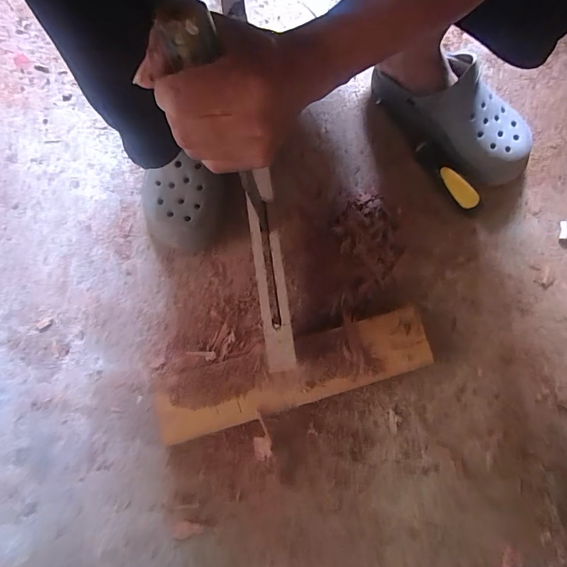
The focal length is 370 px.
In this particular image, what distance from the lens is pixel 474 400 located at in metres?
0.504

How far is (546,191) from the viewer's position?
56.8 cm

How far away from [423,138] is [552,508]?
1.776 feet

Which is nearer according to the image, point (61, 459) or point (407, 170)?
point (61, 459)

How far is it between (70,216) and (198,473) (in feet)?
1.326

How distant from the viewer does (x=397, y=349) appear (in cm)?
48.9

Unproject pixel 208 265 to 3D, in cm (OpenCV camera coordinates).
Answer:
(-10.7, -2.5, 53.9)

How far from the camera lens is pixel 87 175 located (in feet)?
1.855

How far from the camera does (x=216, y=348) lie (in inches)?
20.05

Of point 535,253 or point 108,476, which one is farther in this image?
point 535,253

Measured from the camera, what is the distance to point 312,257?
0.535m

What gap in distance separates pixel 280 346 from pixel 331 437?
0.186 m

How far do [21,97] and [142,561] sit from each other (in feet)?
2.262

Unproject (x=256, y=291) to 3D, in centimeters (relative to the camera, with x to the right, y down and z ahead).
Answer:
(-3.8, 1.2, 52.8)

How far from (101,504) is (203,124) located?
493 mm

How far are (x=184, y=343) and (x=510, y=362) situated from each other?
45.4 cm

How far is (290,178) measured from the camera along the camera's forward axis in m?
0.560

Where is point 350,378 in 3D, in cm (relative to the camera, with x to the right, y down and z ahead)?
(8.6, 12.3, 48.0)

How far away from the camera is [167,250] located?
1.782 feet

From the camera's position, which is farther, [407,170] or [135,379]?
[407,170]

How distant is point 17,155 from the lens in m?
0.572
